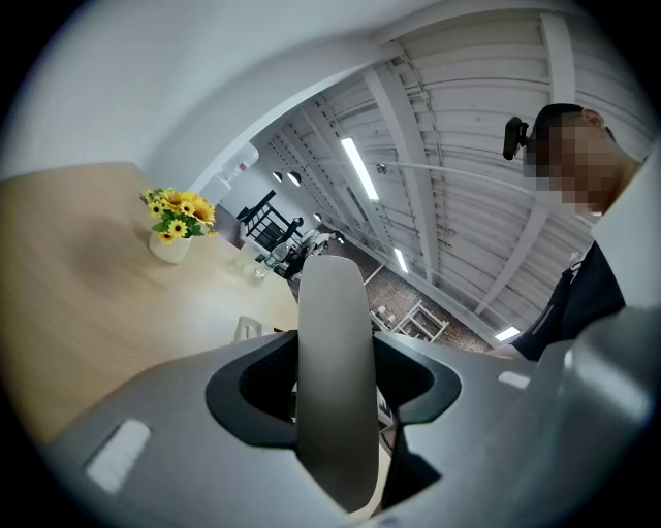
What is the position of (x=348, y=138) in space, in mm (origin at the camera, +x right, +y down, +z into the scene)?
(221, -1684, 1848)

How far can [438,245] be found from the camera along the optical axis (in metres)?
3.145

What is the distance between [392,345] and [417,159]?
7.821 feet

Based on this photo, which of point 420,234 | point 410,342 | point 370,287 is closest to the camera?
point 410,342

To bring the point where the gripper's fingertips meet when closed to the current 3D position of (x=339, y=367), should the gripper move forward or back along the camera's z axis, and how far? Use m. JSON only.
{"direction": "back", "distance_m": 0.023}

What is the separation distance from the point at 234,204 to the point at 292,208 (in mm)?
2002

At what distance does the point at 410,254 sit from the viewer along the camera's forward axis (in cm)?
444.4

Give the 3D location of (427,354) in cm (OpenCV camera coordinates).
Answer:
(4.8, 4.9, 6.5)

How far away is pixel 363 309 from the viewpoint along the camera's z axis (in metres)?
0.108

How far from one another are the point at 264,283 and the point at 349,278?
26.57 inches

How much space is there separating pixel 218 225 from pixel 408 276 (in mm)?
5448

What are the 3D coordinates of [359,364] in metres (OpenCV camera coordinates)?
(0.018, 0.069, 0.090)

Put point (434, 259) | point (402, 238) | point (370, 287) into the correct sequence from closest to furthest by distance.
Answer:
point (434, 259) < point (402, 238) < point (370, 287)

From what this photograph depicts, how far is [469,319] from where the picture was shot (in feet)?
10.938

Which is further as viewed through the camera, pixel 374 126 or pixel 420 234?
pixel 420 234

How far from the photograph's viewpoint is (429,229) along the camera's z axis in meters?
2.671

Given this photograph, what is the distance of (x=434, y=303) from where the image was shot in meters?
4.183

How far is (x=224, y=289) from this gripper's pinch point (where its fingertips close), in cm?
46.3

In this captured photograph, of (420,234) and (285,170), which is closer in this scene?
(420,234)

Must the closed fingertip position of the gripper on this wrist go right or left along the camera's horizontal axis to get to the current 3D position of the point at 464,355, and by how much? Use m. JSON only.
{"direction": "right", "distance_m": 0.060}

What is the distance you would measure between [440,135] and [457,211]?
4.067ft

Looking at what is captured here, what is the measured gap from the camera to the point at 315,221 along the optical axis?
5666 mm

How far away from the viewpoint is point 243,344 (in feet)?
0.245

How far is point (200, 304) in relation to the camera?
11.76 inches

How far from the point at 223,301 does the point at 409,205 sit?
345.8 cm

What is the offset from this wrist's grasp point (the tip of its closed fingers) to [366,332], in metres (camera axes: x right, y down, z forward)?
(0.015, -0.002, -0.009)

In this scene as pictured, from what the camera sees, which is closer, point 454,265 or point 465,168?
point 465,168
